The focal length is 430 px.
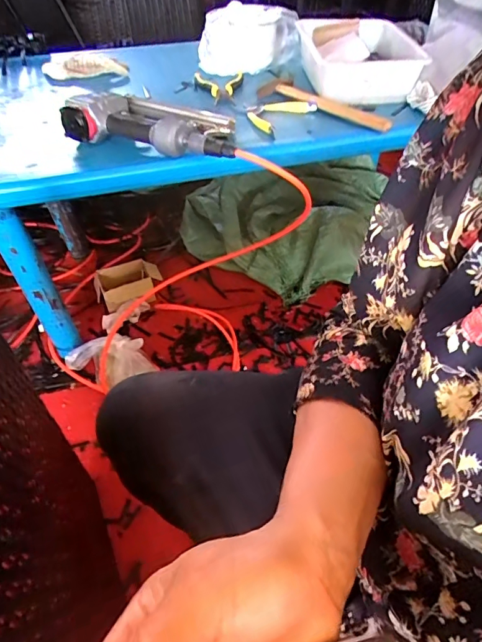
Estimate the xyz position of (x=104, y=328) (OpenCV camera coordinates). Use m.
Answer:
(-0.358, 0.020, 1.135)

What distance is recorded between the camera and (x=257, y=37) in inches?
34.81

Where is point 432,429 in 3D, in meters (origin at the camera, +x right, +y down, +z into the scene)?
(0.098, 0.056, 0.222)

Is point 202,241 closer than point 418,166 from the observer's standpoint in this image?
No

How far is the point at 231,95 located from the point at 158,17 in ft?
3.806

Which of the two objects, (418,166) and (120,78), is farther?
(120,78)

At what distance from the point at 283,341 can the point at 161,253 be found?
490 millimetres

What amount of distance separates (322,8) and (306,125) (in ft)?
5.572

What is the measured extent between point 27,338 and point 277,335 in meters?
0.657

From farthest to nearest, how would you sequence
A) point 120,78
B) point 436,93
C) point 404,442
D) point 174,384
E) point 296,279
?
1. point 296,279
2. point 120,78
3. point 436,93
4. point 174,384
5. point 404,442

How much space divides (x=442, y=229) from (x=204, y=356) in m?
0.874

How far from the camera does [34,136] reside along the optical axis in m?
0.849

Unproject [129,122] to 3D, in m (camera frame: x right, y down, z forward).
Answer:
(-0.185, -0.328, 0.715)

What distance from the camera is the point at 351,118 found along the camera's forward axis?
2.542 feet

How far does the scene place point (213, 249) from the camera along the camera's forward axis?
4.208 ft

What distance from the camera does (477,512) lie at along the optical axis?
190 millimetres

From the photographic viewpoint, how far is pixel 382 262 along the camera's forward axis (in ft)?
0.897

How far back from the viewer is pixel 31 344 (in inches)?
43.66

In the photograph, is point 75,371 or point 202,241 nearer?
point 75,371

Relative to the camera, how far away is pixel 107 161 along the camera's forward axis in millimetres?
708

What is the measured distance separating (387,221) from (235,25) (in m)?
0.799

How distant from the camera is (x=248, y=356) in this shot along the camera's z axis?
3.462 ft

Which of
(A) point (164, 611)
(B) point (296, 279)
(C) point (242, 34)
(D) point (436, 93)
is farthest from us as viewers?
(B) point (296, 279)
